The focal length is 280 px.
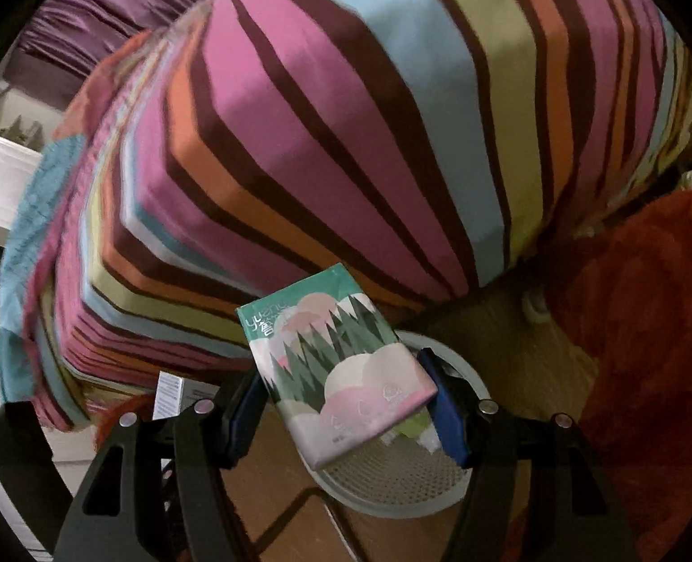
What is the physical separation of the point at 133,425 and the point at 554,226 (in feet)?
1.067

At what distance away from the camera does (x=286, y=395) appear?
8.7 centimetres

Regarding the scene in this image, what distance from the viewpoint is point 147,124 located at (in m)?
0.112

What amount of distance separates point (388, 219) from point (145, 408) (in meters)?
0.358

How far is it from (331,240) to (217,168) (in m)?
0.074

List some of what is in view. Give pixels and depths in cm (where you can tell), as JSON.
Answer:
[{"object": "green box", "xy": [337, 370], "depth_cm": 9.3}, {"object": "red rug", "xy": [646, 348]}, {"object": "bin", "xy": [400, 478], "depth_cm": 31.7}]

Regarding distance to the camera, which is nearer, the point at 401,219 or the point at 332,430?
the point at 332,430

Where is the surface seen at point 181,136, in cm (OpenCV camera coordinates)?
(-7.2, -6.3, 9.3)

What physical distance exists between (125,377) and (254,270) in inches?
12.75

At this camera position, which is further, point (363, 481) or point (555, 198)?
point (363, 481)

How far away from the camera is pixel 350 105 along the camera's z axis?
0.087m

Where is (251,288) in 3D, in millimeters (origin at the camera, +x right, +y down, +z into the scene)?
(-63, 5, 176)

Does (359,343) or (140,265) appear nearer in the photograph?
(359,343)

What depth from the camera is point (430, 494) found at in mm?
254

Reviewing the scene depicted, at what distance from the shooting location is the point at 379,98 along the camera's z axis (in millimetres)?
86

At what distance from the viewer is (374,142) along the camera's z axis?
103mm

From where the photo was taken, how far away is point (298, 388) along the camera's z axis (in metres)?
0.089

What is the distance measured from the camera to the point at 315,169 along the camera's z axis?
4.27 inches
